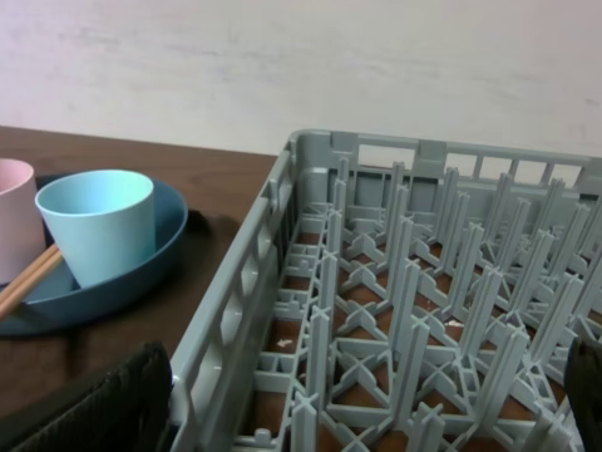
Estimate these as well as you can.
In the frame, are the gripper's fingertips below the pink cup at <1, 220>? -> Yes.
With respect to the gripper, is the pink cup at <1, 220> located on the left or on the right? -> Left.
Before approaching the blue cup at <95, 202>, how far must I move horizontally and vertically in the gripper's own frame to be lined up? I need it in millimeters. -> Left by 215 millimeters; down by 49 millimeters.
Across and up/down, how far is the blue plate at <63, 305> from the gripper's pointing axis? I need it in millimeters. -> Left by 197 millimeters; down by 89 millimeters.
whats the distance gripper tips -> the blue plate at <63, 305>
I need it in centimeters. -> 26 centimeters.
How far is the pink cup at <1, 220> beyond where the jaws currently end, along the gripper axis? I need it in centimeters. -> 19 centimeters.
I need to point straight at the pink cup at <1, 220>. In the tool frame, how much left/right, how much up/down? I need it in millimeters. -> Left by 260 millimeters; down by 48 millimeters.
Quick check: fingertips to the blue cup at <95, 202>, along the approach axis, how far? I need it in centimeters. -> 23 centimeters.
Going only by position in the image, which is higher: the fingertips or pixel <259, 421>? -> The fingertips.
